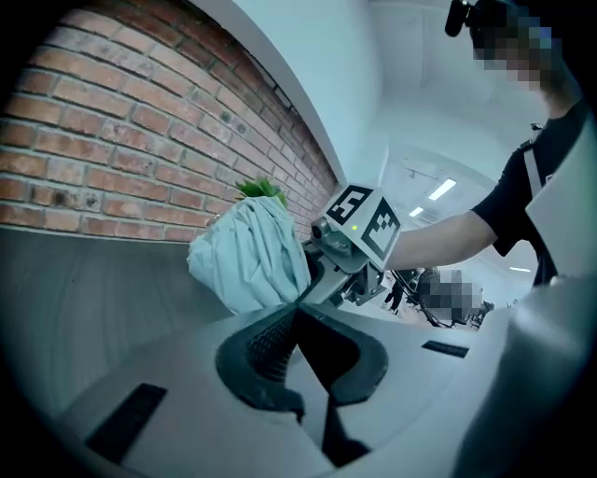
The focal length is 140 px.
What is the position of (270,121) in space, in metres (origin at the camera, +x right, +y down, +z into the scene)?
(-0.117, -0.490, 0.497)

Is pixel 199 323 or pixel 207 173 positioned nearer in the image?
pixel 199 323

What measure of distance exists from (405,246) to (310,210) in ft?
3.110

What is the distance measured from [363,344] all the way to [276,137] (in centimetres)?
72.8

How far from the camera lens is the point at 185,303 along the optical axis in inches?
8.59

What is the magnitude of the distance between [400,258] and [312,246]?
13.6 cm

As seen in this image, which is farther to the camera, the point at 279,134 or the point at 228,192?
the point at 279,134

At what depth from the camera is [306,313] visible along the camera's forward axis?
8.8 centimetres

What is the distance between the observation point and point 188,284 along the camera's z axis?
26.9 cm

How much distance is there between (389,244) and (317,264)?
8.6 cm

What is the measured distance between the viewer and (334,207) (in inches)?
6.92

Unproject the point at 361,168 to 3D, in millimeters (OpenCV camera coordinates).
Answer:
(615, -668, 1235)

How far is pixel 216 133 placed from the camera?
0.362 metres

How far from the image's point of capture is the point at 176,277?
26.4 cm

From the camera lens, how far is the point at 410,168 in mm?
2476

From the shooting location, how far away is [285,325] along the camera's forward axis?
8.7 centimetres

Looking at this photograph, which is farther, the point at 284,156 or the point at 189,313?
the point at 284,156

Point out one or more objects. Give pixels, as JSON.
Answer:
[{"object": "umbrella", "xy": [252, 257]}]
